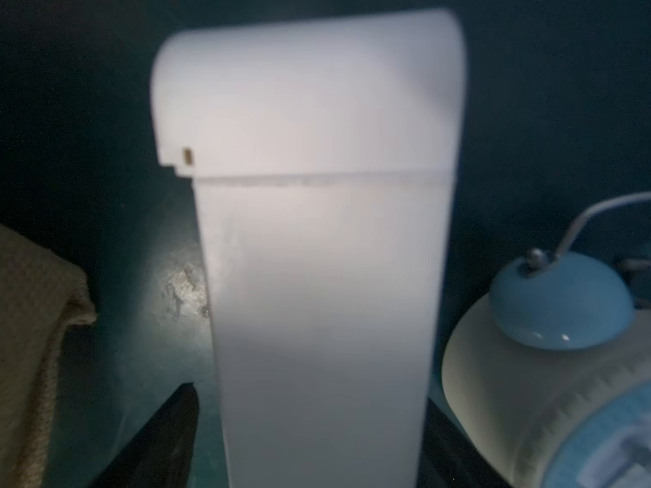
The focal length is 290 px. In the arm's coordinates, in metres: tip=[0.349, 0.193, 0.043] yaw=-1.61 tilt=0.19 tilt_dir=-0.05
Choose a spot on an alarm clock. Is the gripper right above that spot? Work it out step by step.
Alarm clock: at (569, 366)
Spot straight below the gripper: (288, 343)
Offset right in the picture ~ 0.085 m
Offset up in the picture ~ 0.019 m (measured parallel to the ground, though from here the point appears below the landing spot)
Picture right, in the arm's axes = (cos(yaw), sin(yaw)) = (cos(-1.61), sin(-1.61)) = (-0.039, -0.999)
Picture up, in the arm's axes = (-sin(yaw), cos(yaw)) = (0.999, -0.039)
Move = offset right * picture right + offset up * picture up = 0.085 * (-0.039, -0.999) + 0.019 * (0.999, -0.039) = (0.016, -0.086) m
Target = tip + move = (0.349, 0.193) + (0.016, -0.086) = (0.365, 0.107) m
Length of the move = sqrt(0.016**2 + (-0.086)**2) = 0.087 m
Lined up (within 0.02 m)? 0.087 >= 0.02, so no
